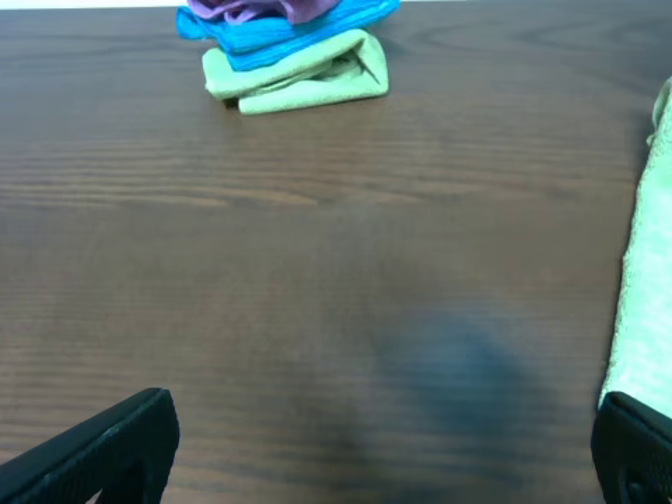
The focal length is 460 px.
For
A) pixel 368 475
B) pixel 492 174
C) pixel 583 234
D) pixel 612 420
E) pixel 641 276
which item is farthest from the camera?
pixel 492 174

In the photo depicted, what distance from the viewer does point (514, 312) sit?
9.70 inches

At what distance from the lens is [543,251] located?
273 mm

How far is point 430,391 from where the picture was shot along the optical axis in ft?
0.730

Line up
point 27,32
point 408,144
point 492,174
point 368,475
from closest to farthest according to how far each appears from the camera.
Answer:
1. point 368,475
2. point 492,174
3. point 408,144
4. point 27,32

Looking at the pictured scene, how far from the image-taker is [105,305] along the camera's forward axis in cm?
27.8

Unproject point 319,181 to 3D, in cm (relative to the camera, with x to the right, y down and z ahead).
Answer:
(-1.1, -5.1, 33.4)

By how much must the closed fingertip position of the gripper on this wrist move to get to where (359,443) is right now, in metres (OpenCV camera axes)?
(0.003, 0.055, 0.116)

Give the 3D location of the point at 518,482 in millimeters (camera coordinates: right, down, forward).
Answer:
(80, 101, 191)

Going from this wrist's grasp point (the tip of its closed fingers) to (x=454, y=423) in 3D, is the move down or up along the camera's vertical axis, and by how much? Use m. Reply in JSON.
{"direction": "down", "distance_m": 0.048}

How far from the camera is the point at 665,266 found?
0.253 metres

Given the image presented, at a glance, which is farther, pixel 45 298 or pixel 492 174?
pixel 492 174

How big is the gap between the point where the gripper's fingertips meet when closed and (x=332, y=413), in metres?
0.134

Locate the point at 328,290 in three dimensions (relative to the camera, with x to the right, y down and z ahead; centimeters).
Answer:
(-0.4, 2.3, 26.9)

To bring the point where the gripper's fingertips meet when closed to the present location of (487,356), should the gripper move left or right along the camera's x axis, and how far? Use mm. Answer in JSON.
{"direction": "right", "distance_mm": 71}

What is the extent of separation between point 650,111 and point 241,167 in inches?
13.49

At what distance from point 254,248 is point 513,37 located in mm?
367

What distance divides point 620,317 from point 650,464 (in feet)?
0.638

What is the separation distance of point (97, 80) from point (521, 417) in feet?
1.549

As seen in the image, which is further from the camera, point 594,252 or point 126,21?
point 126,21

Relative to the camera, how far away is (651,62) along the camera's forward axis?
0.412 m

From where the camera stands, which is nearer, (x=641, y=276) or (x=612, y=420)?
(x=612, y=420)

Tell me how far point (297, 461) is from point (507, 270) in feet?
0.517

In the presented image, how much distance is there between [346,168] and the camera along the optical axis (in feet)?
1.117

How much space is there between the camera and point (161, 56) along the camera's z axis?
18.97 inches

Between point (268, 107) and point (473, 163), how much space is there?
0.586ft

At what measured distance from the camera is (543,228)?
0.934ft
